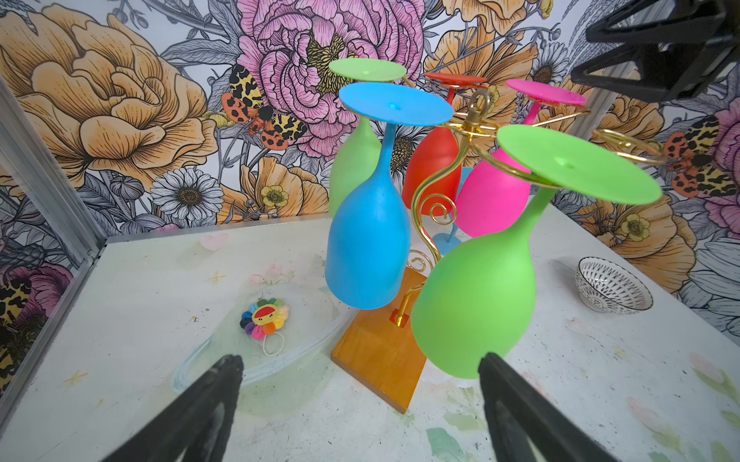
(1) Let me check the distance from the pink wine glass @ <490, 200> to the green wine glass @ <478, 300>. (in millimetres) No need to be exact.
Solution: 180 mm
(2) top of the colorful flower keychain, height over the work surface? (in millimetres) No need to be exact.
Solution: 22 mm
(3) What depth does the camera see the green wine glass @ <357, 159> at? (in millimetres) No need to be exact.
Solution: 291 mm
